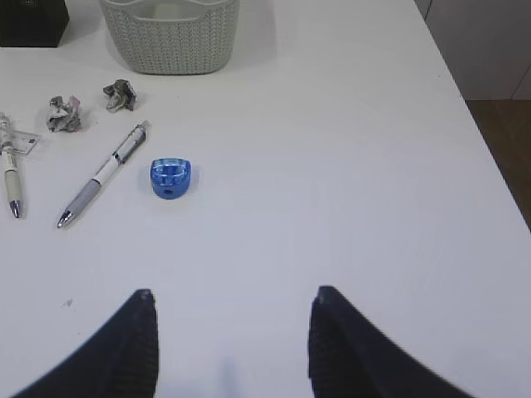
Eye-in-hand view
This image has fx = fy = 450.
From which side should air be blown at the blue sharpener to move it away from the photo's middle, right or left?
right
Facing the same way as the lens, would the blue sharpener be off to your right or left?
left
